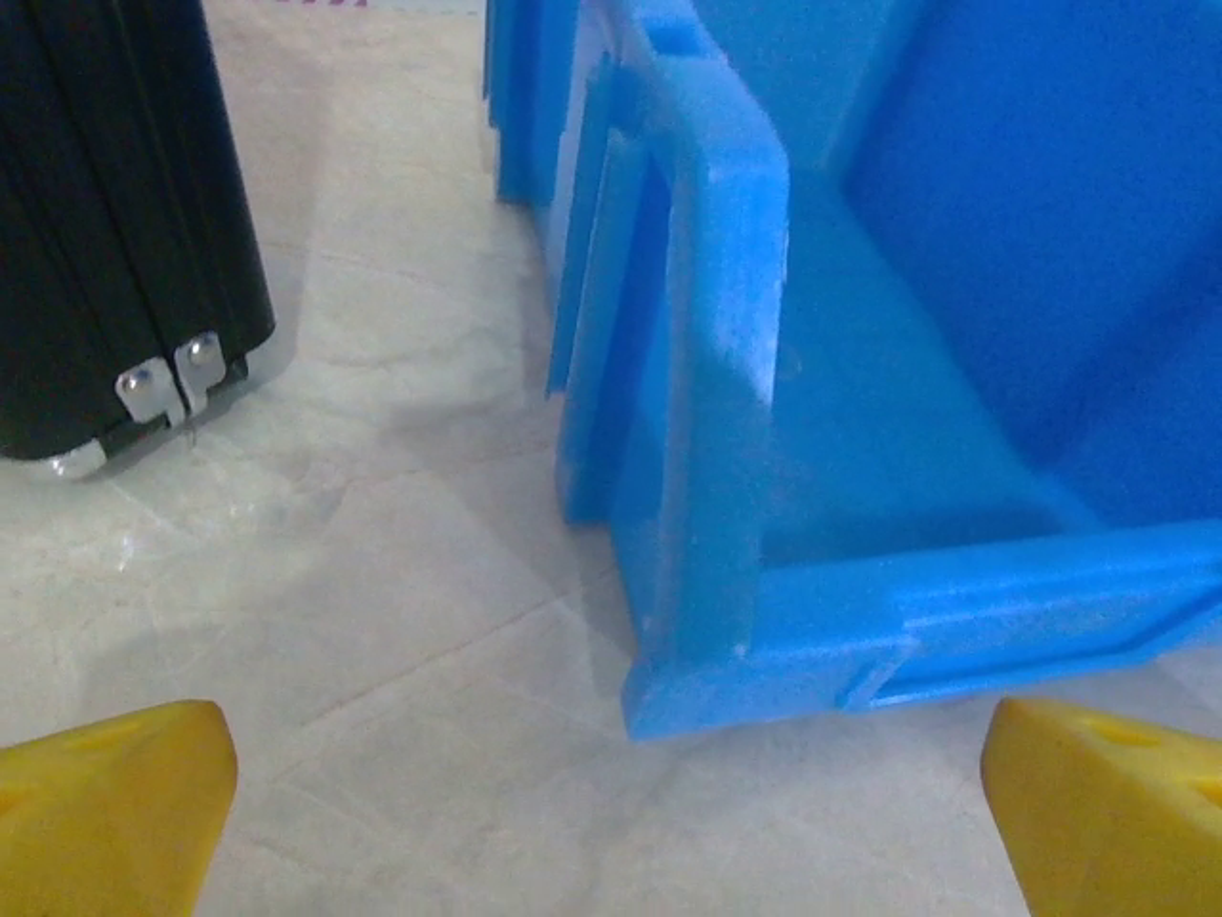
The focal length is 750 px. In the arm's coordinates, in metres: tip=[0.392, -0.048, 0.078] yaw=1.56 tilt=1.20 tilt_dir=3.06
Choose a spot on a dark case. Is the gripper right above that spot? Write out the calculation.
Dark case: at (134, 291)
Going straight down, the gripper lands at: (552, 869)
Error right in the picture: about -0.089 m
Error up in the picture: about 0.083 m
Picture right, in the arm's axes = (cos(yaw), sin(yaw)) = (cos(1.56), sin(1.56)) = (0.011, 1.000)
Picture up, in the arm's axes = (-sin(yaw), cos(yaw)) = (-1.000, 0.011)
Move = error right * picture right + error up * picture up = -0.089 * (0.011, 1.000) + 0.083 * (-1.000, 0.011) = (-0.084, -0.088) m
Target = tip + move = (0.392, -0.048) + (-0.084, -0.088) = (0.308, -0.136) m
Length of the move = sqrt((-0.084)^2 + (-0.088)^2) = 0.122 m
Lined up (within 0.02 m)? 0.122 >= 0.02, so no
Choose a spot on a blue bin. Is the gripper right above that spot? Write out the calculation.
Blue bin: at (884, 253)
Going straight down, the gripper lands at: (552, 869)
Error right in the picture: about 0.114 m
Error up in the picture: about 0.204 m
Picture right, in the arm's axes = (cos(yaw), sin(yaw)) = (cos(1.56), sin(1.56)) = (0.011, 1.000)
Picture up, in the arm's axes = (-sin(yaw), cos(yaw)) = (-1.000, 0.011)
Move = error right * picture right + error up * picture up = 0.114 * (0.011, 1.000) + 0.204 * (-1.000, 0.011) = (-0.203, 0.116) m
Target = tip + move = (0.392, -0.048) + (-0.203, 0.116) = (0.189, 0.068) m
Length of the move = sqrt((-0.203)^2 + 0.116^2) = 0.234 m
Lined up (within 0.02 m)? 0.234 >= 0.02, so no
